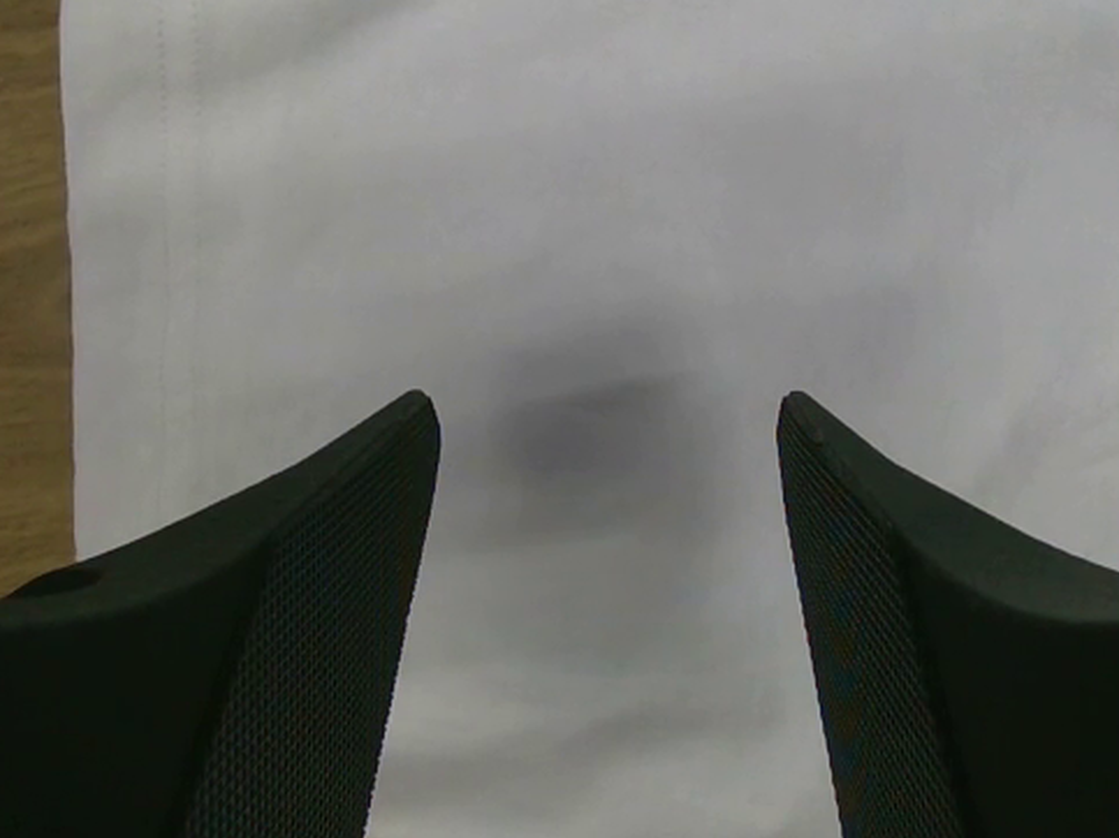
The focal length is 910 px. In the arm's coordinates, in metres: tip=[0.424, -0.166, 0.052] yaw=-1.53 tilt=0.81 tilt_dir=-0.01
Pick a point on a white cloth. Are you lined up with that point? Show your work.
White cloth: at (601, 174)
Going straight down, the gripper lands at: (601, 383)
Gap right in the picture ~ 0.000 m
Gap up in the picture ~ 0.041 m
Picture right, in the arm's axes = (cos(yaw), sin(yaw)) = (cos(-1.53), sin(-1.53)) = (0.041, -0.999)
Picture up, in the arm's axes = (-sin(yaw), cos(yaw)) = (0.999, 0.041)
Move = gap right * picture right + gap up * picture up = 0.000 * (0.041, -0.999) + 0.041 * (0.999, 0.041) = (0.041, 0.002) m
New position = tip + move = (0.424, -0.166) + (0.041, 0.002) = (0.465, -0.164) m
Distance to move = sqrt(0.041**2 + 0.002**2) = 0.041 m
Lined up (within 0.02 m)? 0.041 >= 0.02, so no
